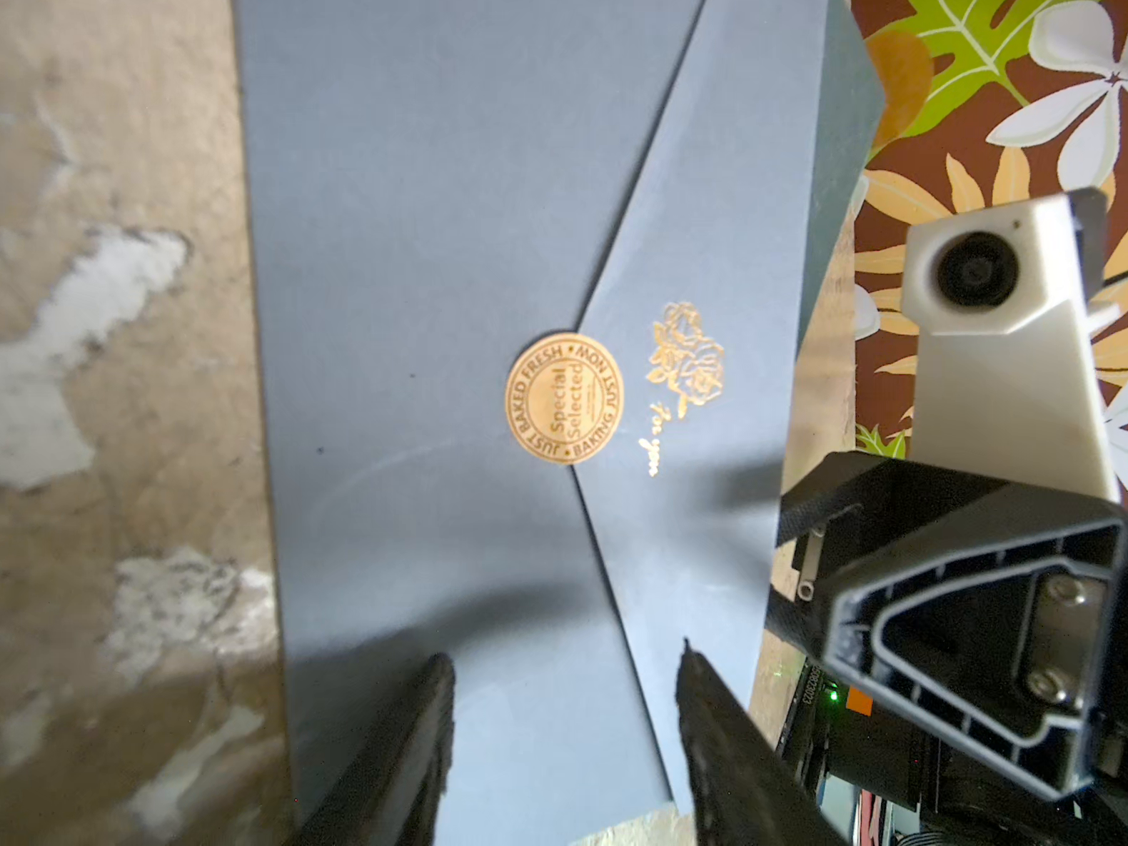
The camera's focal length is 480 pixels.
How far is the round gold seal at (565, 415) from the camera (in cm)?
10.0
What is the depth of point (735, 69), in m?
0.114
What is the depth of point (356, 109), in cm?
7.5
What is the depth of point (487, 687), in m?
0.105
